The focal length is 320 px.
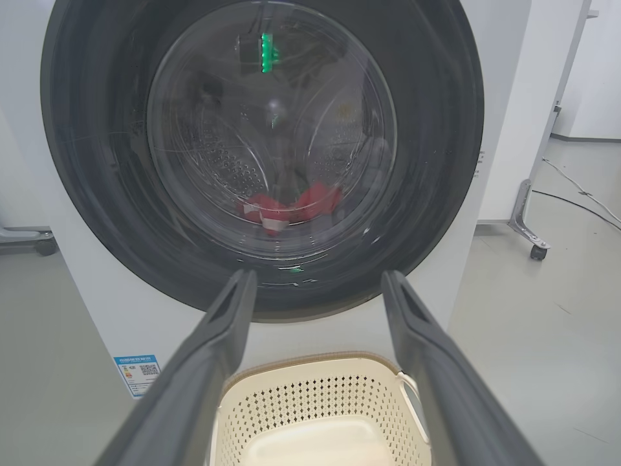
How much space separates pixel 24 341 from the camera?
0.68 m

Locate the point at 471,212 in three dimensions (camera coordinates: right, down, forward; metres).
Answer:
(0.226, -0.028, 0.434)

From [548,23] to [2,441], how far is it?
1493 mm

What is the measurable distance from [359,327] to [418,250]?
183 mm

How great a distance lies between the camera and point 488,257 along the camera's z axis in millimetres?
1000

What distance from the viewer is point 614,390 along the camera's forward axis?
573 mm

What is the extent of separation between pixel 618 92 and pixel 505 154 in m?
2.65

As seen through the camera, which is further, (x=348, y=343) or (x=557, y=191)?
(x=557, y=191)

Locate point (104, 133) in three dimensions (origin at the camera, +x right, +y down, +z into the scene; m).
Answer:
(-0.213, -0.104, 0.331)

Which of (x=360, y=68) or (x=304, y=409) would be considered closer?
(x=360, y=68)

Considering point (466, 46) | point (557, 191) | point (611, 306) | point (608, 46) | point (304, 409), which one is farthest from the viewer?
point (608, 46)

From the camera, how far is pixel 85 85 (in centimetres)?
30.2

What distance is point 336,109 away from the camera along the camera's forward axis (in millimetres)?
380

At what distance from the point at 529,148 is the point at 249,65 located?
1.01m

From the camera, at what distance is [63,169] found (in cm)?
32.7

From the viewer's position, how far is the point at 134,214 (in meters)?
0.37

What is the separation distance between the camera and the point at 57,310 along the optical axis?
766 millimetres

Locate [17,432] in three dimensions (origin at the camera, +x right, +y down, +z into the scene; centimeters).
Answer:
(-47.7, 32.5, 51.3)

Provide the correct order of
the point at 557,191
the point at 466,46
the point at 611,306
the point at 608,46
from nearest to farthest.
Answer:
the point at 466,46, the point at 611,306, the point at 557,191, the point at 608,46

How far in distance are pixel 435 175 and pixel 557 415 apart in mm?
515

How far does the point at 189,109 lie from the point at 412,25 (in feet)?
0.85

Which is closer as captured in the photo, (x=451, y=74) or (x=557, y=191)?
(x=451, y=74)

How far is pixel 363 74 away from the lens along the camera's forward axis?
35.0 cm
